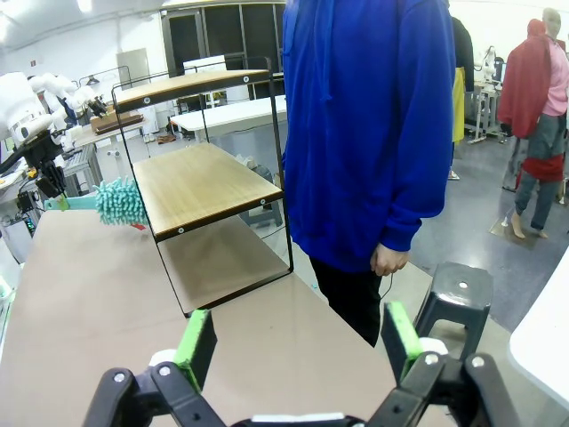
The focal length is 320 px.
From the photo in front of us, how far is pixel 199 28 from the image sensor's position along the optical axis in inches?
244.39

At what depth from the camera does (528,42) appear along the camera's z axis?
1281 millimetres

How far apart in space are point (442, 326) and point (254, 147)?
3010mm

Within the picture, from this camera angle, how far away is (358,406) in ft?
1.109

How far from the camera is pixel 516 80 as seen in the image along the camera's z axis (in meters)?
1.427

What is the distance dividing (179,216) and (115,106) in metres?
0.186

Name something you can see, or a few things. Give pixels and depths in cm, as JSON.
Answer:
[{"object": "person", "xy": [370, 124], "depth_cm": 55.2}]

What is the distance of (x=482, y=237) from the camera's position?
6.191ft

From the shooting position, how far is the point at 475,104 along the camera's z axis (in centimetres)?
361.7

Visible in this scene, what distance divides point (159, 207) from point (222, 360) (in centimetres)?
25.4

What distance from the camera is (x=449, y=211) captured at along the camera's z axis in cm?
223.8

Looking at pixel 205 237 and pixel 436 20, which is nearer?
pixel 436 20

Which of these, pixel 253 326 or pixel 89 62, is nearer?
pixel 253 326

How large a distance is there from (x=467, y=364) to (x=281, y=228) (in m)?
2.372

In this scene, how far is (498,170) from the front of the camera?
2805mm

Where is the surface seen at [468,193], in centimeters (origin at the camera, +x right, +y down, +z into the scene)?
(158.4, -24.1, 245.1)

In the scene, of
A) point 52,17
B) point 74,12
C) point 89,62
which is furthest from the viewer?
point 89,62

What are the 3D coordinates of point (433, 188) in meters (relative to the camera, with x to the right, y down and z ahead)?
(0.278, -0.062, 0.553)
